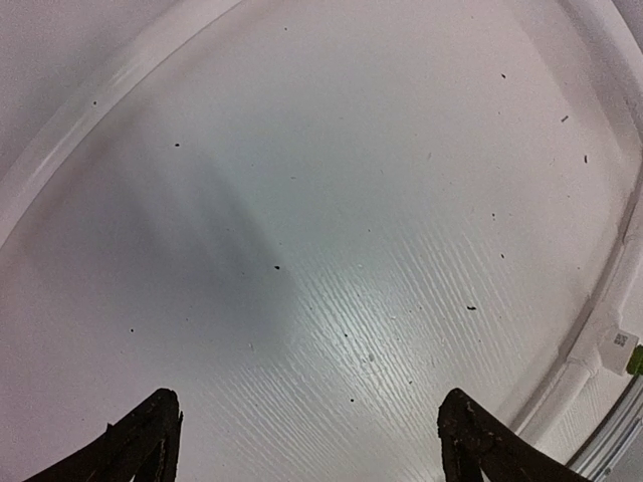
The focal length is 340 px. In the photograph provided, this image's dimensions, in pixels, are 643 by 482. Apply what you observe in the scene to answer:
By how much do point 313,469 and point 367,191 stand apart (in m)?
0.197

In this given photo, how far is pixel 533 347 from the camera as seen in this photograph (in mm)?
237

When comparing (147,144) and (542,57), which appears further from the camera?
(542,57)

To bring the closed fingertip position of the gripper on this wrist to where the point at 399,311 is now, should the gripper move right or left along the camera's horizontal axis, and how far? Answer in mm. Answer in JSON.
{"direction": "right", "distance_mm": 56}

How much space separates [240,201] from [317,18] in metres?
0.142

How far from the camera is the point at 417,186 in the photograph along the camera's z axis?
219mm

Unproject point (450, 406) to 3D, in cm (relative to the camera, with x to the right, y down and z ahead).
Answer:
(4.1, 5.1, 8.8)

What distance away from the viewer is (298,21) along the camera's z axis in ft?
0.682

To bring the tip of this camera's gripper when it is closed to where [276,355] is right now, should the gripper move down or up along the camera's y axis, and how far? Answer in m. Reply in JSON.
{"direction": "down", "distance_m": 0.023}

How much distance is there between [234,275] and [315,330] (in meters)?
0.060

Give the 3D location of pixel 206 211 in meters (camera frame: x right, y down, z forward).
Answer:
(-0.063, -0.014, 0.196)

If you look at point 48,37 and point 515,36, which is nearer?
point 48,37

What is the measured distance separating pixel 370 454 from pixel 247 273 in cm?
15.8

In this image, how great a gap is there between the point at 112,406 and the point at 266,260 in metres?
0.147

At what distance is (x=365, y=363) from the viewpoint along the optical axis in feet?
0.691

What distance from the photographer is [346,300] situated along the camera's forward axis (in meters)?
0.209

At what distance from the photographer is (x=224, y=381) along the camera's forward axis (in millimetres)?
195

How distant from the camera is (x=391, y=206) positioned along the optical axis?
0.707 ft

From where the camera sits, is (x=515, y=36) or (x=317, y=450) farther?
(x=515, y=36)

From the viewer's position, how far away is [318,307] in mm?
206

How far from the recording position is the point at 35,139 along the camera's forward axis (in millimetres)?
175

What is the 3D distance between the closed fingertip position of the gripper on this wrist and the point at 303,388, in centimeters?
11.9

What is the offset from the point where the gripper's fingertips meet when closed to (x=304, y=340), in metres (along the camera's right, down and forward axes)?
(-0.005, 0.014, 0.111)

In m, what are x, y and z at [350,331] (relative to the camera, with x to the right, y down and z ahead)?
(0.023, 0.061, 0.209)

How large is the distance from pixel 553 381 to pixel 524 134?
0.224m
